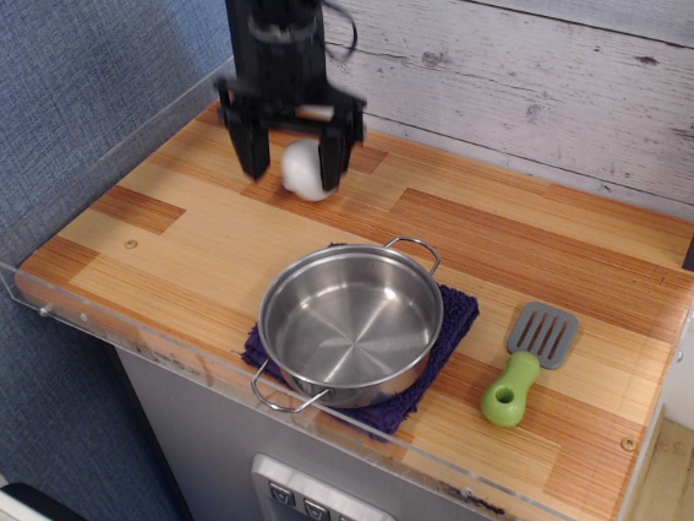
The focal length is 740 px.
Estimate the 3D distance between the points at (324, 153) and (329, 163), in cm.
0.8
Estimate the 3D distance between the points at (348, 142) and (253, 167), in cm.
7.3
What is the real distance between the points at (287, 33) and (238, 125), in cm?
7.8
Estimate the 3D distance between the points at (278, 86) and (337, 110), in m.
0.041
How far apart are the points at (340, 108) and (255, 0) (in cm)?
8.0
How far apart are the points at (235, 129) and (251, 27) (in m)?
0.073
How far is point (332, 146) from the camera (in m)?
0.474
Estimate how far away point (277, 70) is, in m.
0.452
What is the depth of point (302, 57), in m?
0.447
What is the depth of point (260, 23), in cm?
43.4
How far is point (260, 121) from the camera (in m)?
0.489
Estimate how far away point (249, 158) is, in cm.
50.1
